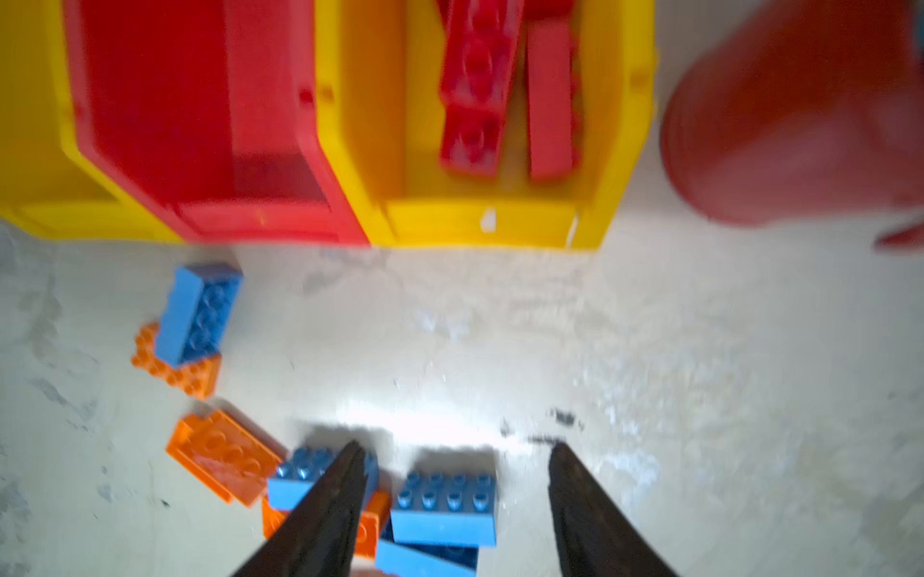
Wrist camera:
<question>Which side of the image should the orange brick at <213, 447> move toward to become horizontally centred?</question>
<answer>Right.</answer>
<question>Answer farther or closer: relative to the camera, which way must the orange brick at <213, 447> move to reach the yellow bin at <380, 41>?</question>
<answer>Closer.</answer>
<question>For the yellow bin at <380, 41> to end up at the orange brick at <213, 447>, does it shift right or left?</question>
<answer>Left.</answer>
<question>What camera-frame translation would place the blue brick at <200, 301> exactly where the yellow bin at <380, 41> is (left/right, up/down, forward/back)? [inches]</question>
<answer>Right: 5.2 inches; up: 4.7 inches; back: 2.3 inches.</answer>
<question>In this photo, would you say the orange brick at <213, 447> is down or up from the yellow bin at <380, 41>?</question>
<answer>Down.</answer>
